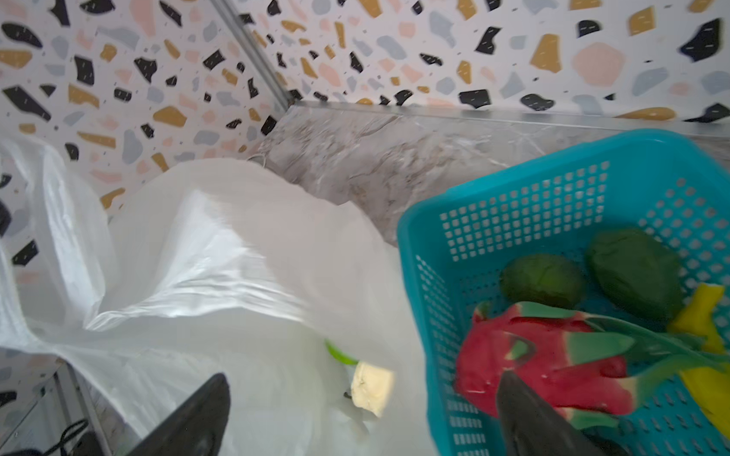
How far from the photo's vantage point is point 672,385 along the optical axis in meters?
0.248

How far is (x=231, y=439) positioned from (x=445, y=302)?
23.1cm

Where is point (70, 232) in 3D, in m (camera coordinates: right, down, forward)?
(-0.179, 0.002, 0.174)

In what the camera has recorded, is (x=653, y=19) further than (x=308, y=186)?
No

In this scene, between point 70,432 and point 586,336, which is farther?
point 70,432

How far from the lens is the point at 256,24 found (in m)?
0.652

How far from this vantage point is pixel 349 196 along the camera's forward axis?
518 mm

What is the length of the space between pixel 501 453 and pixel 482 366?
0.099 m

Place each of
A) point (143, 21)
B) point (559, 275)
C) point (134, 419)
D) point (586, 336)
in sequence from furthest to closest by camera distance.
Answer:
1. point (143, 21)
2. point (559, 275)
3. point (586, 336)
4. point (134, 419)

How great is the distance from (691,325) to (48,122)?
89.2 centimetres

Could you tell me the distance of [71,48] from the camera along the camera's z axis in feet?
1.624

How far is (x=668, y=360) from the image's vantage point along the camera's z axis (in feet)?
0.716

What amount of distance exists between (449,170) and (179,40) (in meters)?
0.620

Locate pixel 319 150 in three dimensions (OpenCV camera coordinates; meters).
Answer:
(-0.099, -0.157, 0.623)

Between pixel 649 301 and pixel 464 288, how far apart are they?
16.2cm

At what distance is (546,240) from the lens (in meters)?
0.340

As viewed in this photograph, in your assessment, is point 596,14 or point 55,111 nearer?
point 596,14

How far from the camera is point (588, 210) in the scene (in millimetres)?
315

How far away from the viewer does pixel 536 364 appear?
212mm

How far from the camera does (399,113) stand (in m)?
0.583

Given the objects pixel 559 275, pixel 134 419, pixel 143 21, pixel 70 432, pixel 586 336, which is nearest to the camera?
pixel 134 419

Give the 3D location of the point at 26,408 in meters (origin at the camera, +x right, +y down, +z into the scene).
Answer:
(-0.654, 0.327, 0.559)

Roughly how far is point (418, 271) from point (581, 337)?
13.5 centimetres
